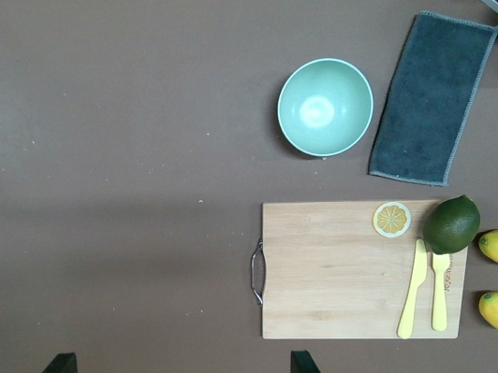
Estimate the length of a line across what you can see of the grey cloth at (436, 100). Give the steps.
Physical size ≈ 12.6 cm
Edges: (390, 85), (468, 111)
Size in pixels = √((468 - 390)² + (111 - 85)²) = 82 px
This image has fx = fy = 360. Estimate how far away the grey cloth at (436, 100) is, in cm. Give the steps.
Depth = focal length × physical size / size in pixels = 360 × 12.6 / 82 = 55.3 cm
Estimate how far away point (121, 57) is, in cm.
55.8
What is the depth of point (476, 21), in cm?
52.9
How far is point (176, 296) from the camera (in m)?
0.629
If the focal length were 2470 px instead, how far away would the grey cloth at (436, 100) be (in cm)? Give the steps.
Depth = focal length × physical size / size in pixels = 2470 × 12.6 / 82 = 379.5 cm
